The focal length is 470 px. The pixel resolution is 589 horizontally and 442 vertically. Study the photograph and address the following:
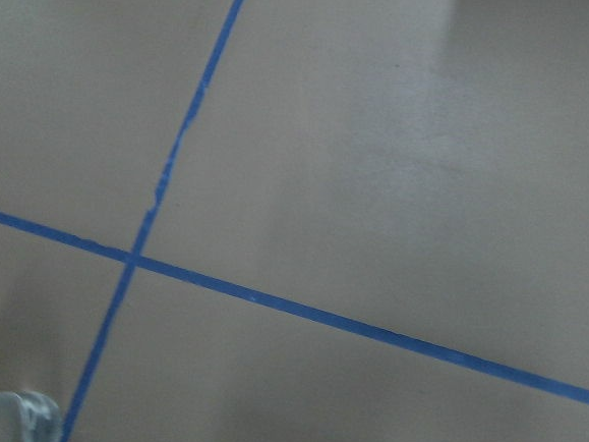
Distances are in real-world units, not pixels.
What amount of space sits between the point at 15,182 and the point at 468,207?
412mm

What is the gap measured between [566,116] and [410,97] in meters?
0.14

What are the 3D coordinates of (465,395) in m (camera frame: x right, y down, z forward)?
(0.129, 0.132, 0.352)

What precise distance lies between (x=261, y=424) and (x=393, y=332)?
124 mm

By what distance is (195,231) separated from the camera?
41.3 centimetres

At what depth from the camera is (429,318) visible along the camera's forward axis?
0.37 meters

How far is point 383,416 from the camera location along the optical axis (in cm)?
35.5

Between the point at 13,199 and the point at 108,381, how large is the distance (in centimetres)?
19.5

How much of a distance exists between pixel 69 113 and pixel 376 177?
0.30m

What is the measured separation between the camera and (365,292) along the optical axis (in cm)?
38.2

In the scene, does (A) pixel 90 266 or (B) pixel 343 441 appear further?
(A) pixel 90 266

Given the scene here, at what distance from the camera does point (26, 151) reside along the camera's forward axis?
0.46m

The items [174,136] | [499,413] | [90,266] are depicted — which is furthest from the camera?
[174,136]

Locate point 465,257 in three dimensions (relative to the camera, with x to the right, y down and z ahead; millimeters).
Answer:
(140, 30, 382)

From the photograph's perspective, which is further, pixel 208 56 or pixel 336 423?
pixel 208 56

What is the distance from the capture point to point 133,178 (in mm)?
435

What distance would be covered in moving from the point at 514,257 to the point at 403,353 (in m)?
0.12

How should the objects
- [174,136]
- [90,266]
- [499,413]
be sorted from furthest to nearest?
[174,136] → [90,266] → [499,413]

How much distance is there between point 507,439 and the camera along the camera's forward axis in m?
0.34

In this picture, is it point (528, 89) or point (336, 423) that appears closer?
point (336, 423)

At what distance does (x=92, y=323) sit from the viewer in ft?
1.31

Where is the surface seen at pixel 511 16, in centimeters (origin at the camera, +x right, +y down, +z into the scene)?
(20.4, -19.3, 44.1)

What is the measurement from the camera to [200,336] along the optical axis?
386mm
